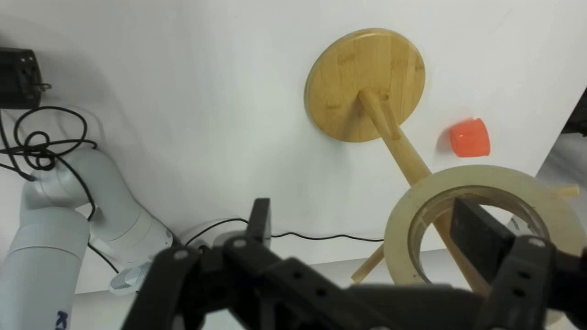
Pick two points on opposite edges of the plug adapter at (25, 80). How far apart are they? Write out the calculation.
Actual size ≈ 6.4 cm
Endpoints: (25, 49), (25, 108)
Size in pixels = 108 − 49 = 59 px
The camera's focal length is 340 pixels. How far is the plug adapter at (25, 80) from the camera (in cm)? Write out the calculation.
Depth = focal length × actual size ÷ size in pixels = 340 × 6.4 ÷ 59 = 36.9 cm
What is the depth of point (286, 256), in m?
0.688
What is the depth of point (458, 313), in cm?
8.6
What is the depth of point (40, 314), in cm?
32.7
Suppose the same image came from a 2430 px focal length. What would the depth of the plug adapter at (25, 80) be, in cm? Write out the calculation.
Depth = focal length × actual size ÷ size in pixels = 2430 × 6.4 ÷ 59 = 263.6 cm
